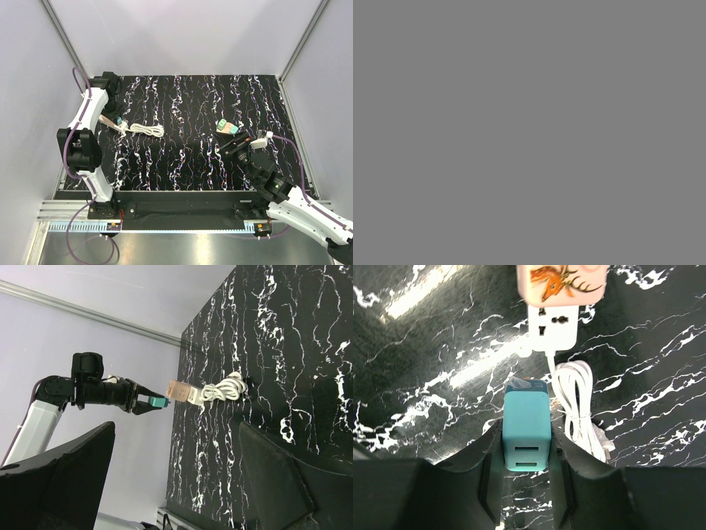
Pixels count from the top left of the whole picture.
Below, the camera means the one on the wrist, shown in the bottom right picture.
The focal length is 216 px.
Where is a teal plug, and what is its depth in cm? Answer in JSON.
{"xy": [525, 430], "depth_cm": 11.5}
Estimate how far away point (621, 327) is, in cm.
25.0
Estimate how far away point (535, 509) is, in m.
0.431
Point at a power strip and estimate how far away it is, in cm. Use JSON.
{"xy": [554, 325], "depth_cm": 21.4}
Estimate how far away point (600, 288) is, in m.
0.146
